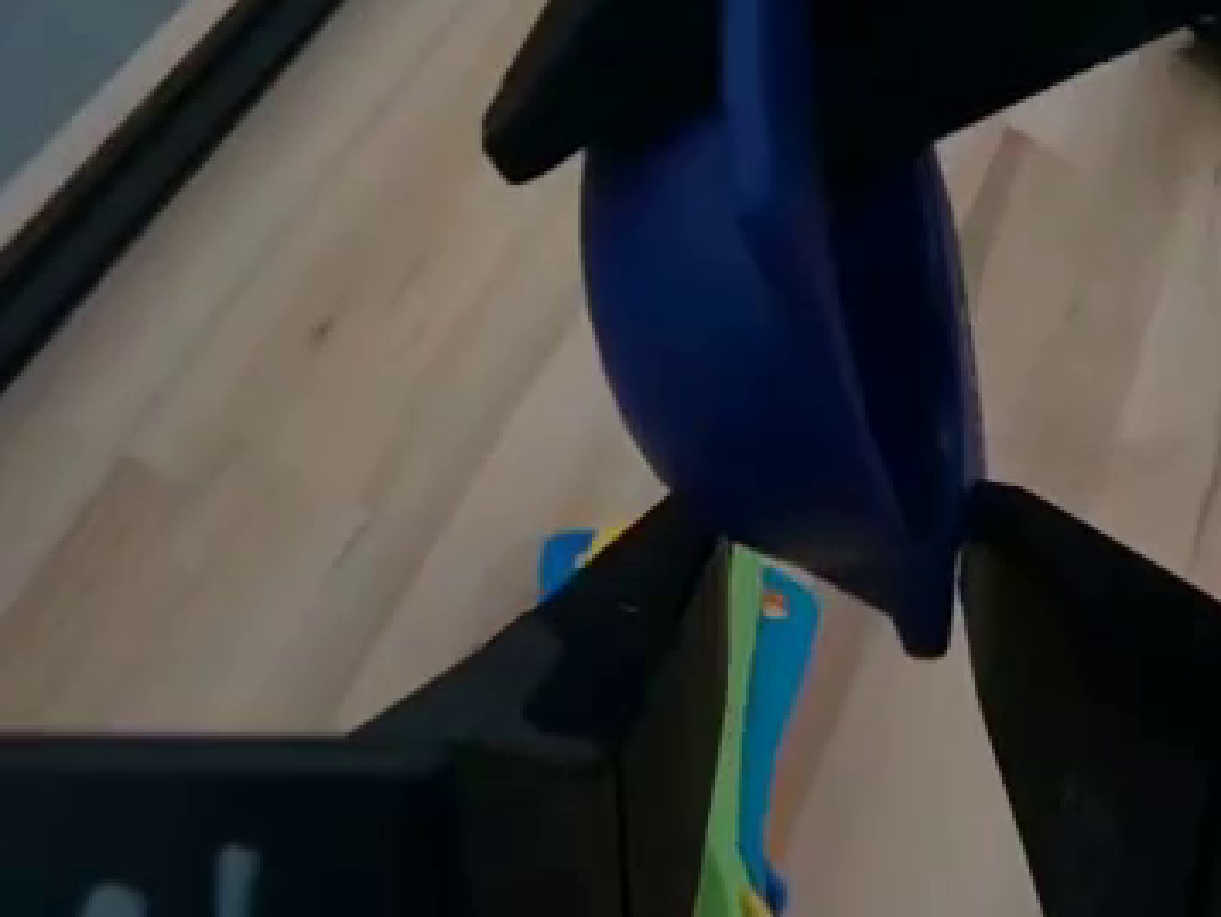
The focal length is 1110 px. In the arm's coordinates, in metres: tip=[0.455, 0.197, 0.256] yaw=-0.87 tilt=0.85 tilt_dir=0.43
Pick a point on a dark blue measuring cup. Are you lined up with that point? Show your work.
Dark blue measuring cup: at (774, 272)
Spot straight below the gripper: (865, 539)
Error right in the picture: about -0.022 m
Error up in the picture: about 0.003 m
Picture right, in the arm's axes = (cos(yaw), sin(yaw)) = (cos(-0.87), sin(-0.87)) = (0.645, -0.764)
Picture up, in the arm's axes = (-sin(yaw), cos(yaw)) = (0.764, 0.645)
Move = error right * picture right + error up * picture up = -0.022 * (0.645, -0.764) + 0.003 * (0.764, 0.645) = (-0.012, 0.019) m
Target = tip + move = (0.455, 0.197) + (-0.012, 0.019) = (0.443, 0.216) m
Length of the move = sqrt((-0.012)^2 + 0.019^2) = 0.022 m
Lined up (within 0.02 m)? 0.022 >= 0.02, so no
